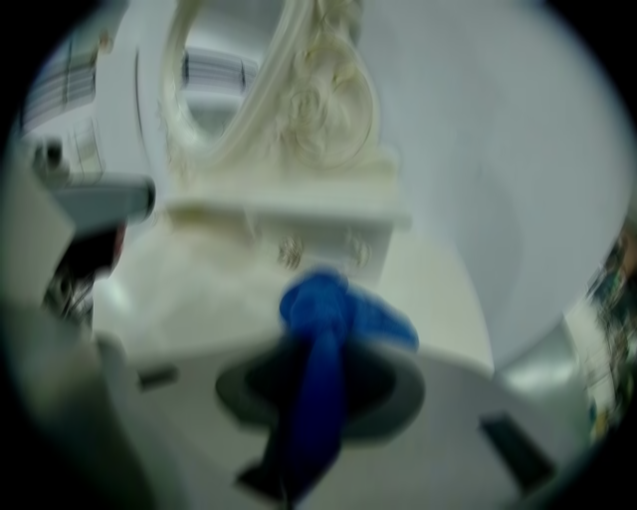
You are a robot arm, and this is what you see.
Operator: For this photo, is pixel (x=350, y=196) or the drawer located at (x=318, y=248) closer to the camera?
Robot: pixel (x=350, y=196)
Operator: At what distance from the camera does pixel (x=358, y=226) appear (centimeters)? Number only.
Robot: 12.0
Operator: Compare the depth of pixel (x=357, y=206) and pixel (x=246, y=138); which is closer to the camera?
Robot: pixel (x=357, y=206)
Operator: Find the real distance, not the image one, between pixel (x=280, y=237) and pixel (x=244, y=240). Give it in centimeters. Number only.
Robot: 13.0
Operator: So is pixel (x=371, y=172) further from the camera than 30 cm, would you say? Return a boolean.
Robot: false
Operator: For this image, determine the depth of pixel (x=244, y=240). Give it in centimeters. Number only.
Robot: 24.8
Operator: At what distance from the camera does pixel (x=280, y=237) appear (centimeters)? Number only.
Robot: 15.6
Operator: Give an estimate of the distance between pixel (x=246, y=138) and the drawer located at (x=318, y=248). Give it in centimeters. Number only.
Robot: 25.8
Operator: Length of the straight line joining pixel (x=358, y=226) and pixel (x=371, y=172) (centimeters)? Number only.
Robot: 12.2
